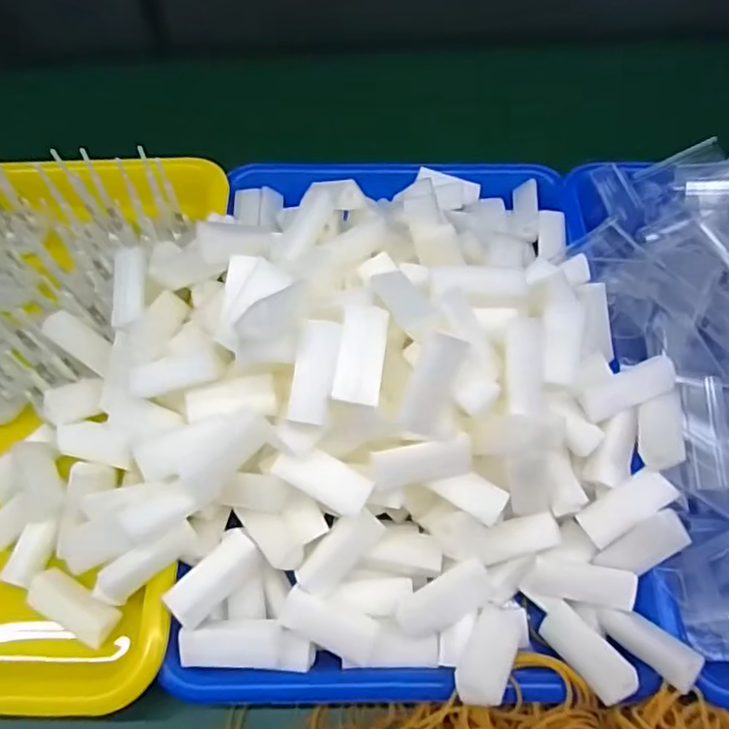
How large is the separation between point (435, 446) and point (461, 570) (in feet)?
0.208

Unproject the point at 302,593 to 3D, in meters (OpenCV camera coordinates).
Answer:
(-0.029, 0.106, 0.291)

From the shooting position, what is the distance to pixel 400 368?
29.0 centimetres

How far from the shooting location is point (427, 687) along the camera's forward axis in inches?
11.48

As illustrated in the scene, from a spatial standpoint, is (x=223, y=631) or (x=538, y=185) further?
(x=538, y=185)

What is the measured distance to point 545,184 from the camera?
434 mm

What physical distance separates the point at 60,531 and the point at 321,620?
0.139 meters

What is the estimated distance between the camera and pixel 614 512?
303 millimetres

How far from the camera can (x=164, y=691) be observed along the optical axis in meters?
0.288

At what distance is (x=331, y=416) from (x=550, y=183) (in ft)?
0.856

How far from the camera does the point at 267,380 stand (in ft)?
1.002

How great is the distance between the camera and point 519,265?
0.340 metres

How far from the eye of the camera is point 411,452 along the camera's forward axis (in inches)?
11.18

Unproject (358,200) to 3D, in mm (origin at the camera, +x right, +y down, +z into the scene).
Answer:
(-4, -92, 350)

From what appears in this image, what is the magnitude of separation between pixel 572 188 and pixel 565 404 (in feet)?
0.609

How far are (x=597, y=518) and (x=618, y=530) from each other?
0.011 metres

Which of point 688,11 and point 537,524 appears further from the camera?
point 688,11

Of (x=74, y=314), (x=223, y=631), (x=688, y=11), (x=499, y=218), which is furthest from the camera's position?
(x=688, y=11)

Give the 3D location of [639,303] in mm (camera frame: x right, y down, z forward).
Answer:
(165, -37, 374)

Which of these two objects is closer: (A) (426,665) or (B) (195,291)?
(A) (426,665)

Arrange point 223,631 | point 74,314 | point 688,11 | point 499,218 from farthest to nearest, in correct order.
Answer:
1. point 688,11
2. point 499,218
3. point 74,314
4. point 223,631

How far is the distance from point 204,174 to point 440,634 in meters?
0.312

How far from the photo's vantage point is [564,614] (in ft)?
0.989
